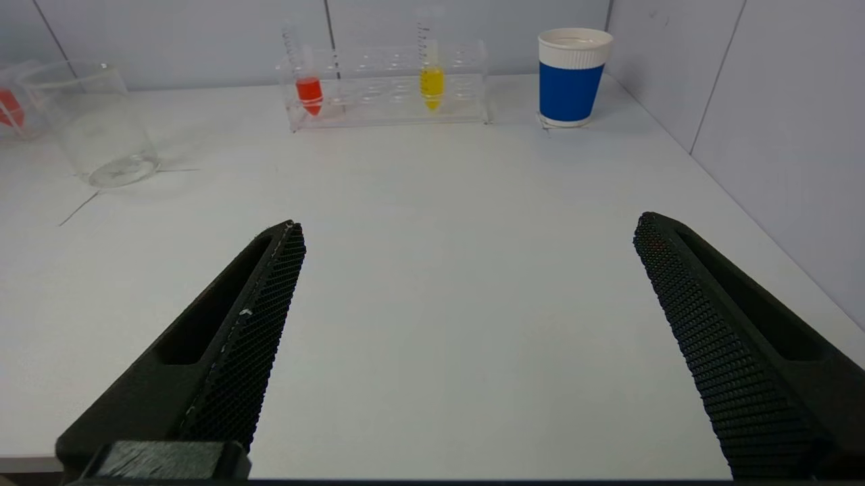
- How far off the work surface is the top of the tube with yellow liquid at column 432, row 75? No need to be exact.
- 8 cm
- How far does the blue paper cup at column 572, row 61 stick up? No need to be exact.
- 9 cm
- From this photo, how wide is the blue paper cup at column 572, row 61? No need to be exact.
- 6 cm
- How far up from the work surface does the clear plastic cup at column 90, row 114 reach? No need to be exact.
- 10 cm
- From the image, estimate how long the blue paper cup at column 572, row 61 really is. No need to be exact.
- 11 cm
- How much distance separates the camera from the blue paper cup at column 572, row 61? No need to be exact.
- 45 cm
